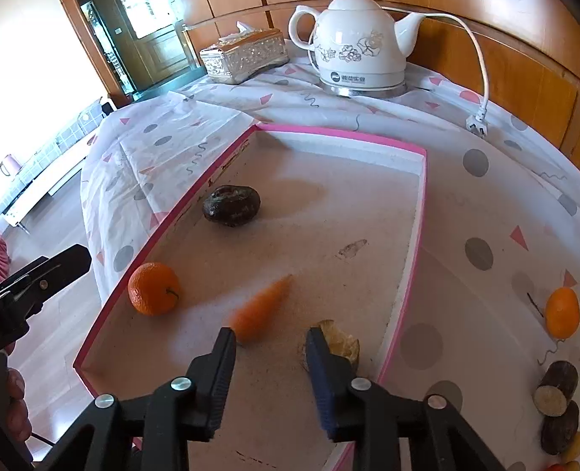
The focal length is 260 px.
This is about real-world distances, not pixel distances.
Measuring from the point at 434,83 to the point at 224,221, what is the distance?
0.41m

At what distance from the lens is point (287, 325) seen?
0.522 feet

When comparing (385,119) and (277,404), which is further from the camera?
(385,119)

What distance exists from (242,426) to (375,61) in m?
0.44

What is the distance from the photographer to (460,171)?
22.5cm

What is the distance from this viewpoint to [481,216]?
19.2 cm

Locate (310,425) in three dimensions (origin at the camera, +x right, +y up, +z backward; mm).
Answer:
(14, -106, -118)

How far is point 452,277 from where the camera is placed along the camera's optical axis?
0.16m

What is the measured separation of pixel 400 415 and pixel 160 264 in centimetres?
17.1

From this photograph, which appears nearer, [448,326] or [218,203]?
[448,326]

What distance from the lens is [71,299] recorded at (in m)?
0.88

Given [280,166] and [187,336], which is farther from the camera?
[280,166]

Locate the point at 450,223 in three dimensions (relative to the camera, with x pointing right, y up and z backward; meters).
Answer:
(0.137, 0.014, -0.190)

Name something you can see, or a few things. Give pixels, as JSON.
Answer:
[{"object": "white kettle", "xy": [360, 43]}]

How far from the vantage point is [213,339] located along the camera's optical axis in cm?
15.9

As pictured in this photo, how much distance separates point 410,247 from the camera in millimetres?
171

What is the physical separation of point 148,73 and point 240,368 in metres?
4.46

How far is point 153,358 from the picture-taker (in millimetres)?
154
